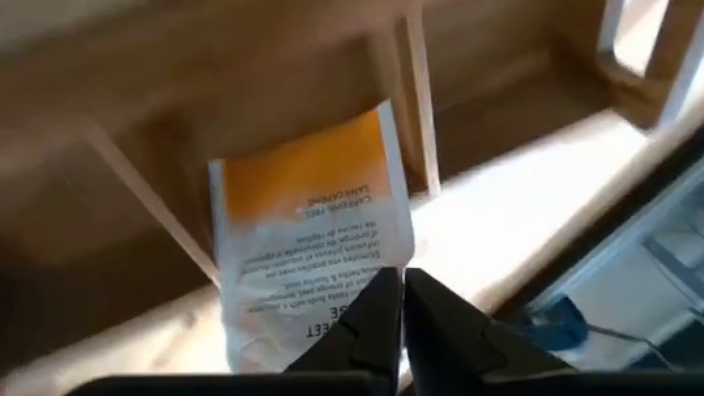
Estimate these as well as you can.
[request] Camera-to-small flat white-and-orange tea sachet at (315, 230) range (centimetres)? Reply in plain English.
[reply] I'd say 12.5 cm.
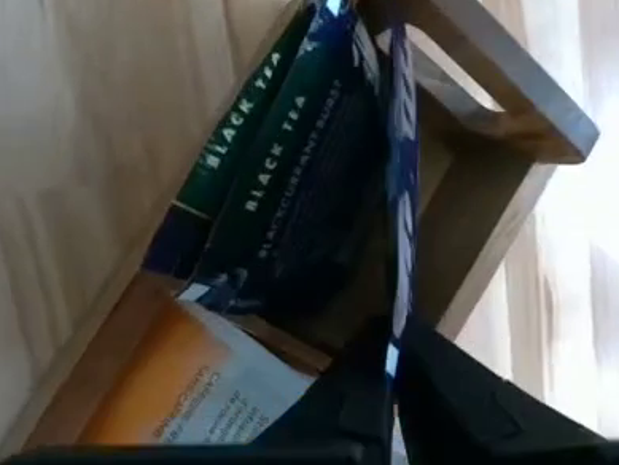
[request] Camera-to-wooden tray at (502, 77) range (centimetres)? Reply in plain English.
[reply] I'd say 10.1 cm.
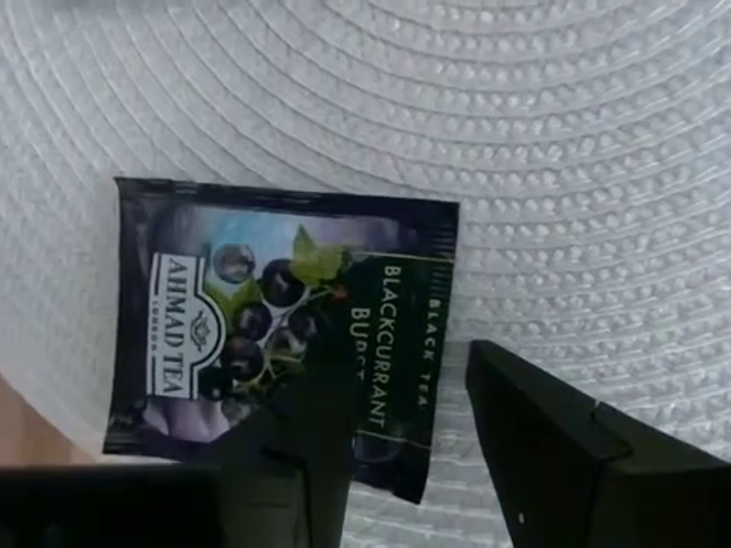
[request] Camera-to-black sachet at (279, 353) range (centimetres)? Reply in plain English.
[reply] I'd say 9.5 cm.
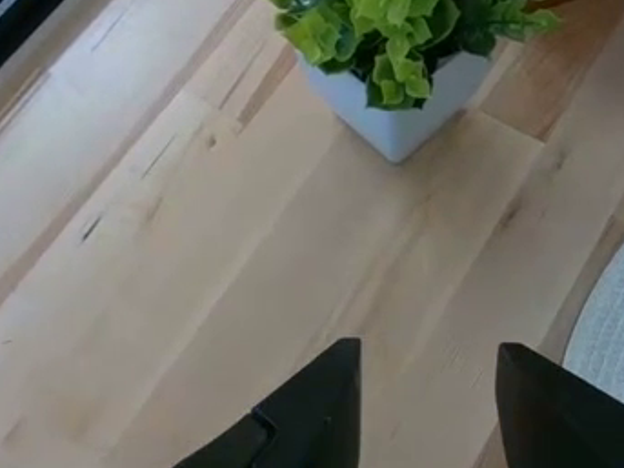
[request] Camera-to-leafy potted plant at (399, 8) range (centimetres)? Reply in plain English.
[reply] I'd say 17.3 cm.
